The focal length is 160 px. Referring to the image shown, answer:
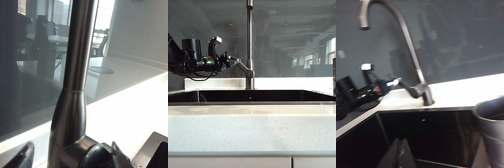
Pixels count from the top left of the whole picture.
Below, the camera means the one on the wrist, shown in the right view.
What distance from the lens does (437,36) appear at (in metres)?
0.583

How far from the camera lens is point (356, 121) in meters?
0.664

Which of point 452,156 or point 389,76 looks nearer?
point 452,156

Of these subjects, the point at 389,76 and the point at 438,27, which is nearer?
the point at 438,27

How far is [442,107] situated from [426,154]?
18.7cm

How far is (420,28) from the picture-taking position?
603 mm

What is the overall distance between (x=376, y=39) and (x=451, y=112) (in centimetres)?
48.0

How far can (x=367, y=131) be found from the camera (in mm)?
628

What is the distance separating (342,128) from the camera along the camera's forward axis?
0.630 metres

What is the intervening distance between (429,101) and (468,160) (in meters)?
0.224

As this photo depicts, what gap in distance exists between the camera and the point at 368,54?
0.777 meters

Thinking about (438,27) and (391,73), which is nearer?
(438,27)

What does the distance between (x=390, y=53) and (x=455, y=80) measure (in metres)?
0.314

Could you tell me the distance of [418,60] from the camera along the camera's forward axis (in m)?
0.582

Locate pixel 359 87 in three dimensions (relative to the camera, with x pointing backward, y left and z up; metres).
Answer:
(-0.882, 0.339, -0.019)

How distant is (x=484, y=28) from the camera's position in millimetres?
507

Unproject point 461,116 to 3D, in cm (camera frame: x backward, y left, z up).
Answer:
(-45.7, -11.8, -9.2)
